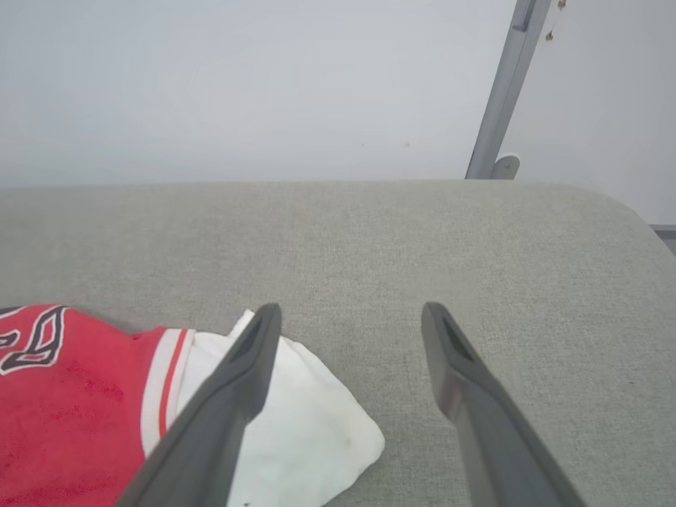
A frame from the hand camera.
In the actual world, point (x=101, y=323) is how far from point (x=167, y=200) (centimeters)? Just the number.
16.2

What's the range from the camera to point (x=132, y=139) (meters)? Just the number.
0.502

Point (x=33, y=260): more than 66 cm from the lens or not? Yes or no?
No.

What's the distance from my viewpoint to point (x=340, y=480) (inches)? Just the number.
7.8

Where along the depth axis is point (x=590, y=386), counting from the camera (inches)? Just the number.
9.0

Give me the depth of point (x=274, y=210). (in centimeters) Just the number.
34.7

